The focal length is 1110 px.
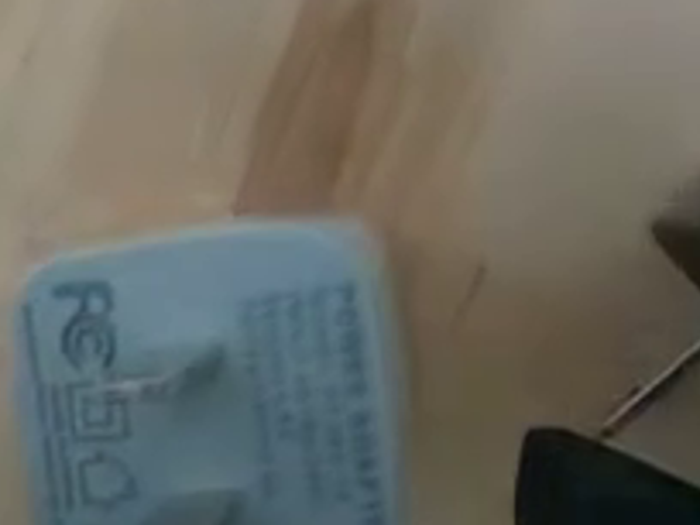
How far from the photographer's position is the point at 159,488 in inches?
3.67

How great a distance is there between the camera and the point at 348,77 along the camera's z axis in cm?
13.0

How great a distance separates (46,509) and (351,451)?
0.091 feet

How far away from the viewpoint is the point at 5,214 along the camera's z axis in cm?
13.4

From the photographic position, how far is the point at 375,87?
13.0cm

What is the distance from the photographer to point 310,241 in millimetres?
97

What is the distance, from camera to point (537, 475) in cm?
10.8

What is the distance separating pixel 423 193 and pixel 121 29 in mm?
41

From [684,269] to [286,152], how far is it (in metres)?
0.04

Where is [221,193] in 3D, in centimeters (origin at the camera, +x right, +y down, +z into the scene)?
(-1.6, -0.8, 13.2)

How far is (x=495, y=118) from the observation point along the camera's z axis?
0.13m

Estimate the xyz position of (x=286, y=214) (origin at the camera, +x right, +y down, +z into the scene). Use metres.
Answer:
(-0.008, -0.006, 0.131)

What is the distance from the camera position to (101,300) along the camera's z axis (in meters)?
0.10

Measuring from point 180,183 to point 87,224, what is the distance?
0.01 meters

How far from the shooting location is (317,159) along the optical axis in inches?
5.15

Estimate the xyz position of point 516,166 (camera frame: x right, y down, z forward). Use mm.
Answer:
(18, -11, 129)
